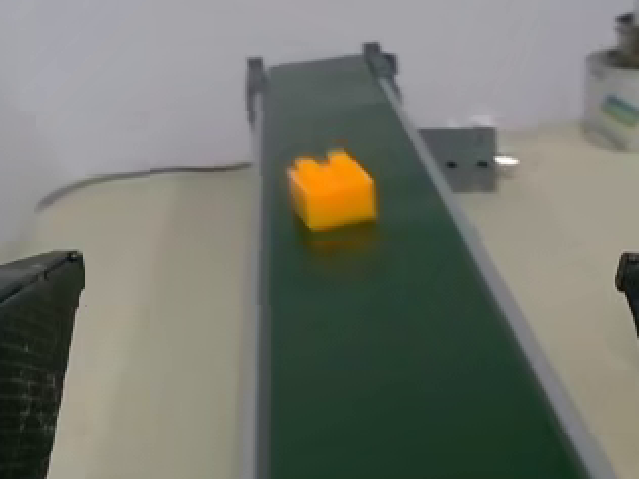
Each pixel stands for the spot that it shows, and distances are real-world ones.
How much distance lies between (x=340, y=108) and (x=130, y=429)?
249mm

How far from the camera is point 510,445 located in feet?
0.680

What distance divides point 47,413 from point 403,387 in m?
0.158

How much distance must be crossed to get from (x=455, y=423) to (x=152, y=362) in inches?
8.65

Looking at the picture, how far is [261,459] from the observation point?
8.42 inches

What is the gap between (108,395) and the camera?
38.1 centimetres

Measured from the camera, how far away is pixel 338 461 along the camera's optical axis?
210 millimetres

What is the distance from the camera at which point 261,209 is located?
0.366m

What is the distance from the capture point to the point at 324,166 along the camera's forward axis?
354mm

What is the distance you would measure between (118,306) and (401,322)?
24.0cm

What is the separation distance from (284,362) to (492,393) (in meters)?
0.065

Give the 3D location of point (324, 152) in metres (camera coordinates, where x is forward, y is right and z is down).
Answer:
(0.429, 0.002, -0.047)

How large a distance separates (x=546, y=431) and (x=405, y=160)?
21.4cm

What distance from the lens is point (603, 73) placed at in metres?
0.582

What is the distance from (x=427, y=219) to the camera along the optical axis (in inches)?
13.27

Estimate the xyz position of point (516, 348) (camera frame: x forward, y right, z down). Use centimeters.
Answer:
(24.7, 5.9, 3.3)

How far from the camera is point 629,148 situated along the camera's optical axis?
585 mm

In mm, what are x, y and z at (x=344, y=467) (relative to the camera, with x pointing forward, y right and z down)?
(207, 6, 58)
